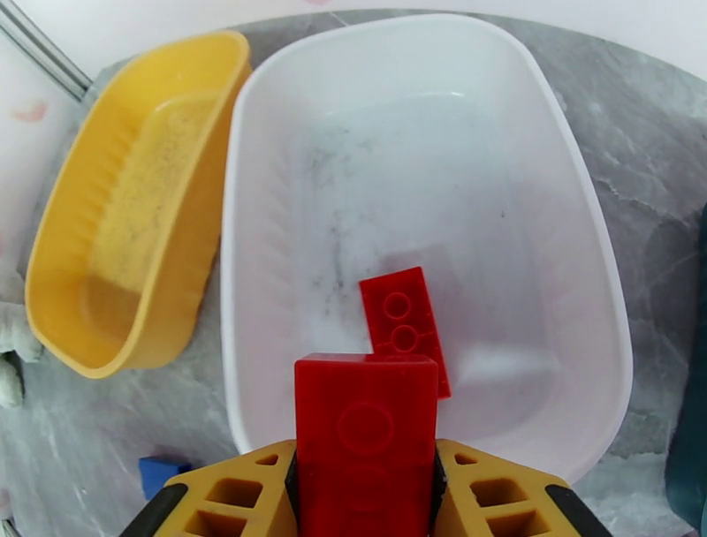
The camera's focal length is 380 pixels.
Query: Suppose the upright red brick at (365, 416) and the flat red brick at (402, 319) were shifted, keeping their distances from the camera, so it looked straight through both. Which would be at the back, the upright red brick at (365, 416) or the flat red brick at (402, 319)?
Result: the flat red brick
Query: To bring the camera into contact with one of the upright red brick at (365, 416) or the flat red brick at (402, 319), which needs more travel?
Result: the flat red brick
